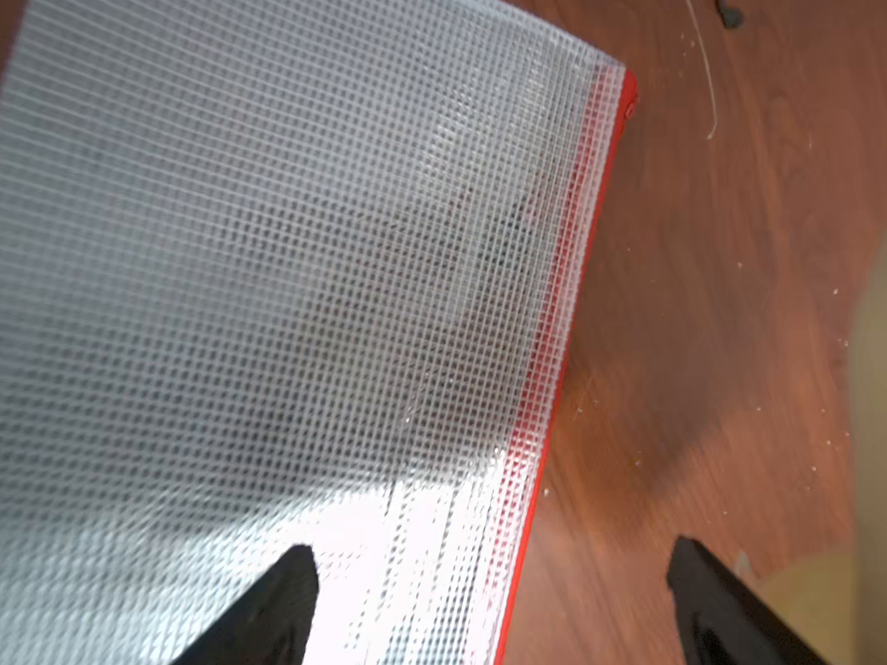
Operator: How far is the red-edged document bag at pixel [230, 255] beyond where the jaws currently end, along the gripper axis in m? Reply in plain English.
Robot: 0.057m in the pointing direction.
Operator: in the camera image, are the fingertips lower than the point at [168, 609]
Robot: No.
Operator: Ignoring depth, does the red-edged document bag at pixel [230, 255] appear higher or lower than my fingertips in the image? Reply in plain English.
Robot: The red-edged document bag at pixel [230, 255] is higher in the image.
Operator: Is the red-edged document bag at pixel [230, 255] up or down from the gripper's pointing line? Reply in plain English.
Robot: Move the gripper up.
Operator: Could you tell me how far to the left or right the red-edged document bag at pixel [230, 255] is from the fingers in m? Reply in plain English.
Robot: It's 0.081m to the left.
